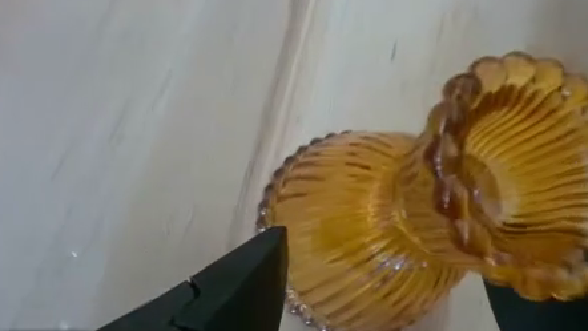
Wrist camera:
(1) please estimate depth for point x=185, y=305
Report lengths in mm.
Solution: 68 mm.
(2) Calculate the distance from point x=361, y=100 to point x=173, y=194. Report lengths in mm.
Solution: 79 mm.
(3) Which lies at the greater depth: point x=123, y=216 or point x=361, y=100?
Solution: Point x=361, y=100.
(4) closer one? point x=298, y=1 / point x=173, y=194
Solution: Point x=173, y=194.
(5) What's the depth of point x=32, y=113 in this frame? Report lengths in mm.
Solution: 148 mm.
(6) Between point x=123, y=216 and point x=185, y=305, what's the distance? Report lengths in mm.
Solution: 86 mm.
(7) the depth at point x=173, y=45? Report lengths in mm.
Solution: 162 mm.
